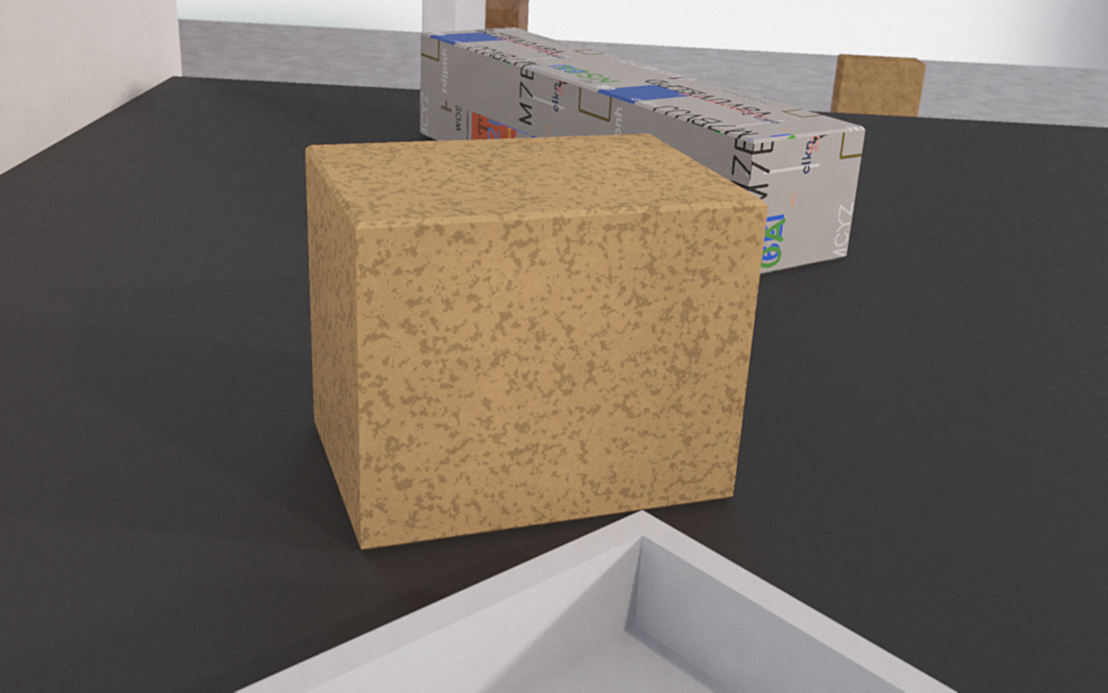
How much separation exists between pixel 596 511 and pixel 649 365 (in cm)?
2.8

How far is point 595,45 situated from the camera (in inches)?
183.77

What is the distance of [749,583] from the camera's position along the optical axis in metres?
0.161

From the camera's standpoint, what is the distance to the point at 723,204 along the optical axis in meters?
0.194

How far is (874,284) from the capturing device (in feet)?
1.076

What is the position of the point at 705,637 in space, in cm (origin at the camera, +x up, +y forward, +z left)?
(-4.0, 16.6, -2.1)

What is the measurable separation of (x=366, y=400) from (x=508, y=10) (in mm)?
2622

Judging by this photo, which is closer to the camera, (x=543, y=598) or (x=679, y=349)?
(x=543, y=598)

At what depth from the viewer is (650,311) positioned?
0.644 ft

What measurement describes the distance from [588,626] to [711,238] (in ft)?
0.214

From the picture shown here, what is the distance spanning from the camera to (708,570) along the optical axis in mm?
163

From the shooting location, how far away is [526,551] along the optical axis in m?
0.199

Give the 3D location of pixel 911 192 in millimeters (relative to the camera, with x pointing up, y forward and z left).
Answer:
(53, 417, -123)

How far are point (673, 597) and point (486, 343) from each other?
49 millimetres

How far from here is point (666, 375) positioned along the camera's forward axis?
0.663 ft

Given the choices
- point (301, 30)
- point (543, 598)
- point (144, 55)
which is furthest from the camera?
point (301, 30)
